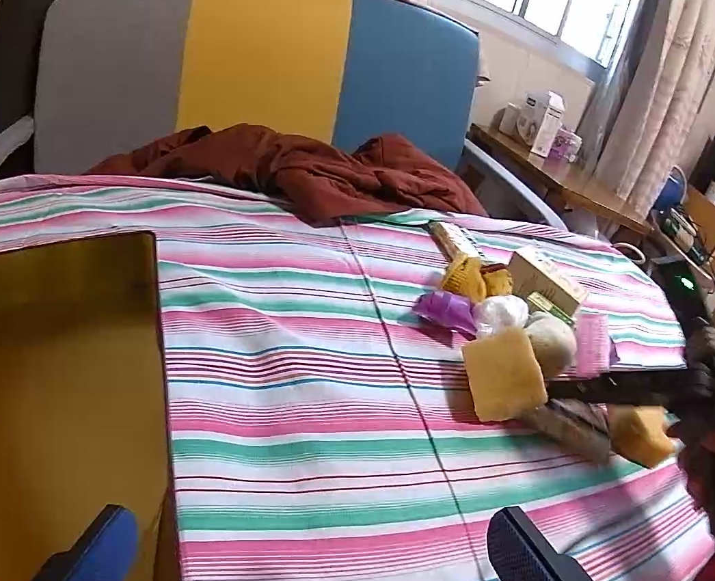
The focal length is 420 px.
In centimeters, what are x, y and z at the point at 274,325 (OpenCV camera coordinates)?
(-6.1, 2.5, 30.5)

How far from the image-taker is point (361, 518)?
20.4 centimetres

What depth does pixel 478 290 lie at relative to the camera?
0.398 meters

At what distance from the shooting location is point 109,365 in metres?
0.248

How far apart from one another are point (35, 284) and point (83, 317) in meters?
0.058

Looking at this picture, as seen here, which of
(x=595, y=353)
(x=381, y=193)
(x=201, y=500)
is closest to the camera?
(x=201, y=500)

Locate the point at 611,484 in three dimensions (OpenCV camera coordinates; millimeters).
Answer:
(219, 145, 277)

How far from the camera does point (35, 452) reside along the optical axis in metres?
0.182

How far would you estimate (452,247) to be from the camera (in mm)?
501

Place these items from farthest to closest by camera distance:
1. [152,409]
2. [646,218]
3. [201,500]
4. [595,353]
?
[646,218], [595,353], [152,409], [201,500]

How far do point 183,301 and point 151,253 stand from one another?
1.87 inches

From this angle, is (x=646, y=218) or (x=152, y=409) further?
(x=646, y=218)

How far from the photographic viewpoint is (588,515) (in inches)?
9.66

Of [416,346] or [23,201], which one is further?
[23,201]

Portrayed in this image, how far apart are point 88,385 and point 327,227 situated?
12.15 inches

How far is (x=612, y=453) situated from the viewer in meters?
0.307

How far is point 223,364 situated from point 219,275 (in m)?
0.105

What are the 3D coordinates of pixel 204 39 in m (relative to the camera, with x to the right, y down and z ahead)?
(-0.325, -0.613, 0.816)

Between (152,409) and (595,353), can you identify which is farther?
(595,353)

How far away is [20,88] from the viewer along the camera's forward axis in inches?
29.44

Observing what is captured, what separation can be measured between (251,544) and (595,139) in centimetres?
184.7

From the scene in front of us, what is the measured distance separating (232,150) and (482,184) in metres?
1.153

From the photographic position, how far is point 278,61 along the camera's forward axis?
0.890 meters
